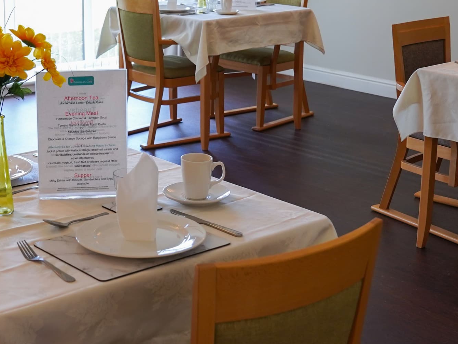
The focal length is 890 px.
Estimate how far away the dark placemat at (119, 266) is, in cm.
181.2
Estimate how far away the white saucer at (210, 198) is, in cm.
213.3
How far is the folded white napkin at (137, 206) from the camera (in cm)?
187.0
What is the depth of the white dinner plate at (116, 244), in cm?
189.2
